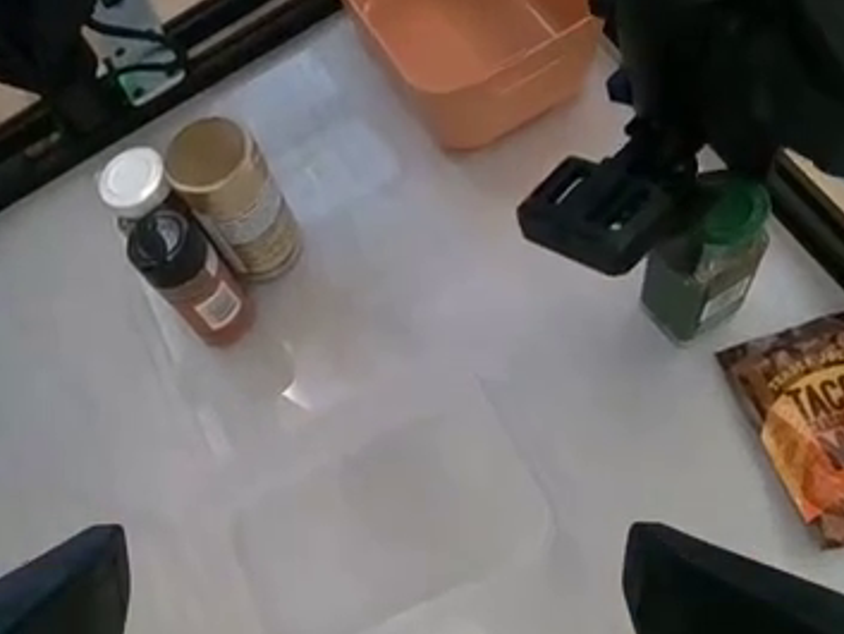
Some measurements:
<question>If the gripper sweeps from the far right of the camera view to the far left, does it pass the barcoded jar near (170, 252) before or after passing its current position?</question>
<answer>after</answer>
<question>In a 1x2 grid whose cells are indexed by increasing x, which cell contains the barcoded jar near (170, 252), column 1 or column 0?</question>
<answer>column 0</answer>
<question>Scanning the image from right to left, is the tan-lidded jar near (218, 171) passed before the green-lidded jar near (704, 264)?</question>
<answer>no</answer>
